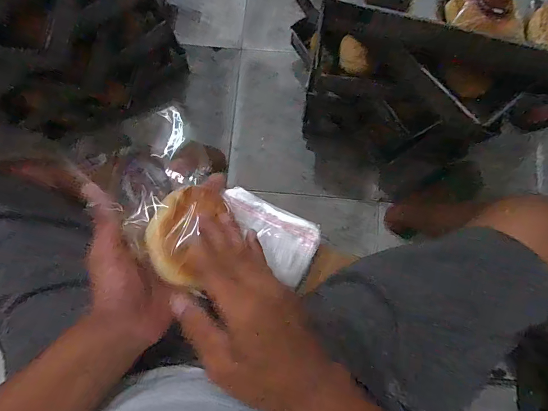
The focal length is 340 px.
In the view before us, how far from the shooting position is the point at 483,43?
53.1cm

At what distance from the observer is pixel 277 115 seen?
91.8 centimetres

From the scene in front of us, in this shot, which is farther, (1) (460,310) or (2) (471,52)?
(2) (471,52)

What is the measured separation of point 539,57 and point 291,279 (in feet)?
1.557

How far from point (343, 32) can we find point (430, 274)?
0.465m

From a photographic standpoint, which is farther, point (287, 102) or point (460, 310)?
point (287, 102)

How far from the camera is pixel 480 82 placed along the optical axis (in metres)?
0.548

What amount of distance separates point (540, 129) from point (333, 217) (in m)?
0.592

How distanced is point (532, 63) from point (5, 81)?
2.905 ft

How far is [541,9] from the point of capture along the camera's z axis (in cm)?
49.3

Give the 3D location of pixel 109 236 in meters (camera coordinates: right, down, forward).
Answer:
(-0.136, 0.026, 0.284)

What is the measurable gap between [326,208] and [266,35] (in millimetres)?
530

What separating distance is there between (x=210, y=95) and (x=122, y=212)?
0.730 m

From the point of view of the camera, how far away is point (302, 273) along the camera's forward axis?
48.3 centimetres

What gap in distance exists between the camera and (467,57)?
0.551 metres

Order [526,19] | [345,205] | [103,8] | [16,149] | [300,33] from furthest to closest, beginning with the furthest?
[345,205]
[300,33]
[16,149]
[103,8]
[526,19]

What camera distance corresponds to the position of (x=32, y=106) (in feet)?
2.289

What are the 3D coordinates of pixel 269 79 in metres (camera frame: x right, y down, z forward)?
(-0.014, -0.346, 0.929)

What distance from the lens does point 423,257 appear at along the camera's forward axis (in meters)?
0.434

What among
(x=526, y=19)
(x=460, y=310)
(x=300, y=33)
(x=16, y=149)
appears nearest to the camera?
(x=460, y=310)

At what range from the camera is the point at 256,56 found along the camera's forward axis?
93.7 cm

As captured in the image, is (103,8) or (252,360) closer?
(252,360)

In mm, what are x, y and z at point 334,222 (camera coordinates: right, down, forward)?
(164, 44, 933)
